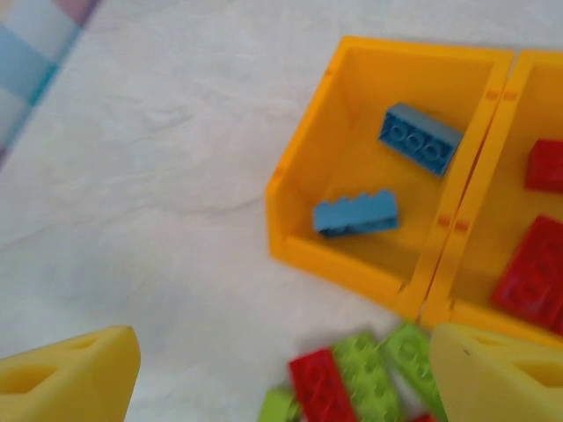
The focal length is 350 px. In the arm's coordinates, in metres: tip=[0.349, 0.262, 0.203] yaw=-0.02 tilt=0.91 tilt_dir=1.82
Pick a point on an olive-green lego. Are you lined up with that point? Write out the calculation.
Olive-green lego: pixel (372, 393)
Going straight down, the gripper lands at: (365, 352)
Error right in the image ≈ 0.002 m
Error up in the image ≈ -0.026 m
Image right, in the arm's axes = (cos(yaw), sin(yaw)) = (cos(-0.02), sin(-0.02)) = (1.000, -0.020)
Image up, in the arm's axes = (-sin(yaw), cos(yaw)) = (0.020, 1.000)
Move = error right × image right + error up × image up = 0.002 × (1.000, -0.020) + (-0.026) × (0.020, 1.000) = (0.001, -0.026) m
Goal = tip + move = (0.349, 0.262) + (0.001, -0.026) = (0.350, 0.236) m
Length of the move = √(0.001² + (-0.026)²) = 0.026 m
Lined up (within 0.02 m)? 0.026 ≥ 0.02, so no
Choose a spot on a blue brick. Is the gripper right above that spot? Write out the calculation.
Blue brick: pixel (411, 132)
Going straight down, the gripper lands at: (365, 352)
Error right in the image ≈ 0.056 m
Error up in the image ≈ 0.163 m
Image right, in the arm's axes = (cos(yaw), sin(yaw)) = (cos(-0.02), sin(-0.02)) = (1.000, -0.020)
Image up, in the arm's axes = (-sin(yaw), cos(yaw)) = (0.020, 1.000)
Move = error right × image right + error up × image up = 0.056 × (1.000, -0.020) + 0.163 × (0.020, 1.000) = (0.059, 0.162) m
Goal = tip + move = (0.349, 0.262) + (0.059, 0.162) = (0.408, 0.424) m
Length of the move = √(0.059² + 0.162²) = 0.172 m
Lined up (within 0.02 m)? 0.172 ≥ 0.02, so no
